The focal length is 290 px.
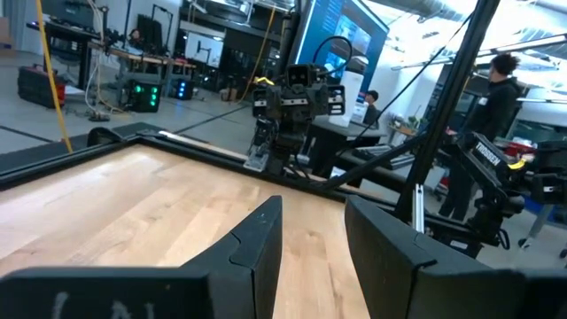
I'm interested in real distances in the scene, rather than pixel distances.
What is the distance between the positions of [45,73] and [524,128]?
653.2cm

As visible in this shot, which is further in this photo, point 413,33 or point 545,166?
point 413,33

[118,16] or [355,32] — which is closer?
[355,32]

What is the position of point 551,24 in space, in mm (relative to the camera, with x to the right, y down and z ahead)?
(3346, -1739, 3586)

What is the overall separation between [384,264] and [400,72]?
516.0 centimetres

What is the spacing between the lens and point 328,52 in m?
1.135

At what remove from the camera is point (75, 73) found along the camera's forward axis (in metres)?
3.772

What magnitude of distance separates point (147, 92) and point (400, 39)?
4.034m

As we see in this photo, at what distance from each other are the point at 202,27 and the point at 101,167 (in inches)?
206.52

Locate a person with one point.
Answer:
[492, 95]

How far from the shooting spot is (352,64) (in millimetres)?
1063

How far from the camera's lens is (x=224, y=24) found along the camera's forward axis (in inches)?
200.66

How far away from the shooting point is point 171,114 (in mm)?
4403

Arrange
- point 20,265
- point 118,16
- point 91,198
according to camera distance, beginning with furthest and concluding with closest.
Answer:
point 118,16
point 91,198
point 20,265

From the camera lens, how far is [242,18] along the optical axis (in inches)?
201.32

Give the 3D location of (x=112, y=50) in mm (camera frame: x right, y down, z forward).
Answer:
(-2332, -1504, 3832)

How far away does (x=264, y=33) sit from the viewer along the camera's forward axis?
5.136m

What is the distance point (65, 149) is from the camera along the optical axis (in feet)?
7.868
